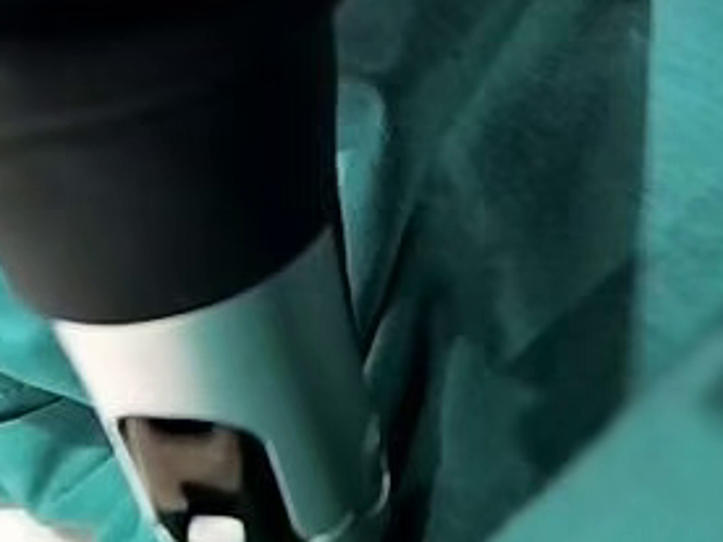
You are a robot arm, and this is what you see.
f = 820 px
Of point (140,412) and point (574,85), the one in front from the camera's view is point (140,412).
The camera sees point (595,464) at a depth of 9.0 cm.
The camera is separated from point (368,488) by 8.2 cm.
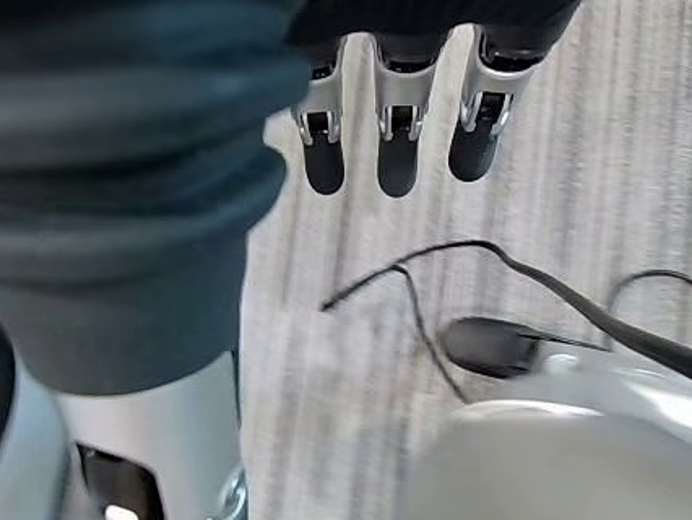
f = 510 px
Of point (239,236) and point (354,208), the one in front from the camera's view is point (239,236).
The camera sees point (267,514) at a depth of 58.3 cm.
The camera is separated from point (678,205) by 63.1 cm.
